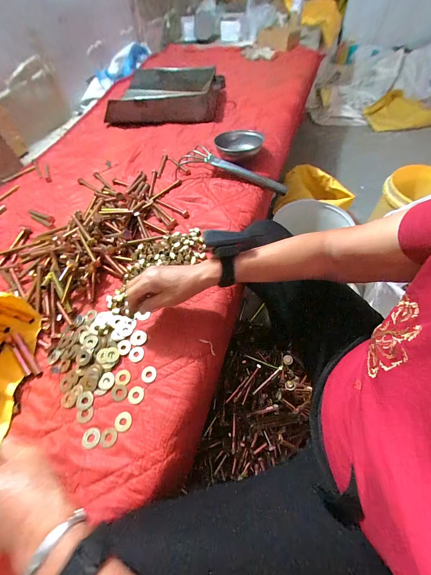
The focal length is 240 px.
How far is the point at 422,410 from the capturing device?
0.215 metres

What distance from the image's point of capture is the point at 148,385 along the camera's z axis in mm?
384

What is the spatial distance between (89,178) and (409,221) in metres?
0.757

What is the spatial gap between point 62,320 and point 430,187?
1400mm

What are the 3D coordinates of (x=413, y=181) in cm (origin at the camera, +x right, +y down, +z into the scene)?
(81.4, -43.4, 99.6)

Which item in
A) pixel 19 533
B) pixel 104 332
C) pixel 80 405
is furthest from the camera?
pixel 104 332

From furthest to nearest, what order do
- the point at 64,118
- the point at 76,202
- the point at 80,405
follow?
the point at 64,118 > the point at 76,202 > the point at 80,405

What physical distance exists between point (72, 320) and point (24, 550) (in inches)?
12.13

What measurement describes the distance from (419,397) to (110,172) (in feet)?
2.584

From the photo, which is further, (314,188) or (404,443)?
(314,188)

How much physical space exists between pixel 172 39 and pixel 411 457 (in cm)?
195.2

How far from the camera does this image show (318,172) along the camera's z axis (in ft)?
3.706

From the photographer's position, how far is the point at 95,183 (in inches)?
26.41

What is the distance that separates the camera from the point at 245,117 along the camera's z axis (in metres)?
0.964

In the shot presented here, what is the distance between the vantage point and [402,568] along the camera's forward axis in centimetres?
17.7

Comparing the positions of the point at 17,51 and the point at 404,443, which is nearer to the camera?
the point at 404,443

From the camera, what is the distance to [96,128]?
860 mm

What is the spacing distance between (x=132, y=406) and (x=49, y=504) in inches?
5.95

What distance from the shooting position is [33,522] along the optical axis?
21.1 centimetres

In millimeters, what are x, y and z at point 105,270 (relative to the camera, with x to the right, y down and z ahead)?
(-229, -36, 505)

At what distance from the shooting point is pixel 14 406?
1.200ft

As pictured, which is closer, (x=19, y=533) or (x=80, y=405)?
(x=19, y=533)

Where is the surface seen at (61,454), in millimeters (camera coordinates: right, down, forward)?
(-214, 233, 337)
